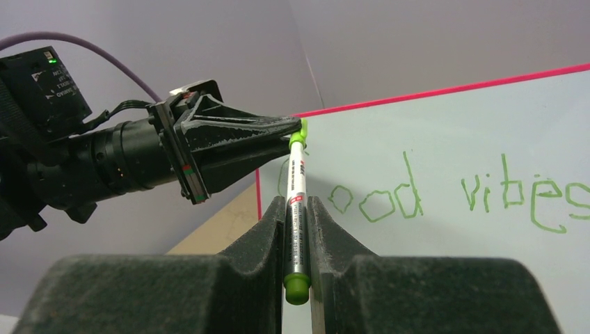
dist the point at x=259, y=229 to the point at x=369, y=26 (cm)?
70.0 cm.
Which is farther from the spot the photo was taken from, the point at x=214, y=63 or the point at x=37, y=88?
The point at x=214, y=63.
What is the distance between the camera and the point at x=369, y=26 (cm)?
68.2 cm.
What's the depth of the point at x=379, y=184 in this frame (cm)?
33.4 cm.
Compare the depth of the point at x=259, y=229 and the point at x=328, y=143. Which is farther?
The point at x=328, y=143.
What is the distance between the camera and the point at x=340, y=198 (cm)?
35.5 cm.
